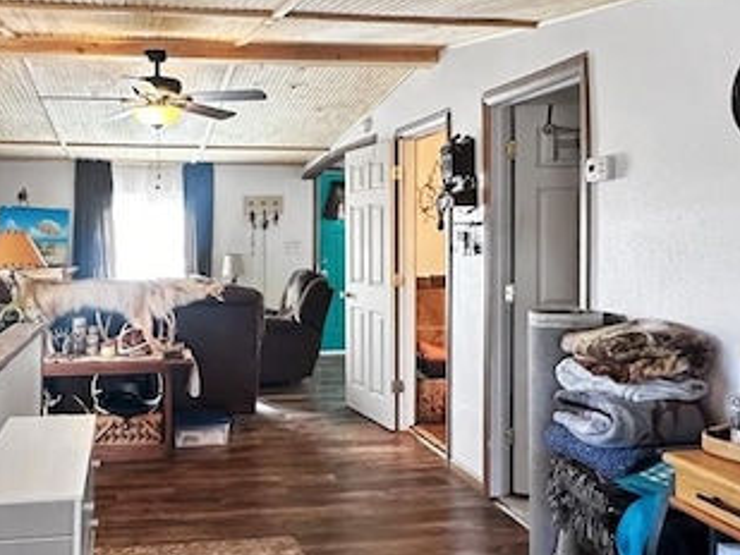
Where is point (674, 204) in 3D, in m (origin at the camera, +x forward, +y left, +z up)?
(2.92, -1.04, 0.24)

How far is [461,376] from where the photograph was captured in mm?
4600

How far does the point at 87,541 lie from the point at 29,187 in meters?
7.63

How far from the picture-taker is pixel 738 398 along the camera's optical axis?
2293 mm

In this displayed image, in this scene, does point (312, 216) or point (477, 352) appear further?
point (312, 216)

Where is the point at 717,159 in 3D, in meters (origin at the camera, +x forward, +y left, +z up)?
(2.74, -1.10, 0.37)

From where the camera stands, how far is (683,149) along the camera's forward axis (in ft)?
9.45

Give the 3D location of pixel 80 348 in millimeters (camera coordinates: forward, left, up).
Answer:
(5002, 1951, -474)

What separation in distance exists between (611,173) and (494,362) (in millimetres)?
1299

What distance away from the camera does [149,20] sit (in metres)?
3.76

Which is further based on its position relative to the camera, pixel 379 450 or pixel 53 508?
pixel 379 450

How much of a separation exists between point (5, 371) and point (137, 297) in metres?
2.48

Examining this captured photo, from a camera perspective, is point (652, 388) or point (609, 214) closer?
point (652, 388)

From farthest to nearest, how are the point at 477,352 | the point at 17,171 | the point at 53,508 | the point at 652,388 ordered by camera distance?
the point at 17,171 > the point at 477,352 > the point at 652,388 > the point at 53,508

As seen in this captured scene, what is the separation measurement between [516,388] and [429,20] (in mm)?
1878

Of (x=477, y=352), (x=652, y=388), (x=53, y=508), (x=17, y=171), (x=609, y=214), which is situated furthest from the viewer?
(x=17, y=171)

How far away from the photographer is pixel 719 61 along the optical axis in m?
2.75

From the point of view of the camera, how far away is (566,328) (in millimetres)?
3126

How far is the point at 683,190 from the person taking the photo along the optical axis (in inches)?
113

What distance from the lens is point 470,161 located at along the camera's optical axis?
4.36 meters

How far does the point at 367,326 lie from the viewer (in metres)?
5.89

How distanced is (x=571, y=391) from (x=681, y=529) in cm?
77

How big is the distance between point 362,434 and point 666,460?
339 centimetres
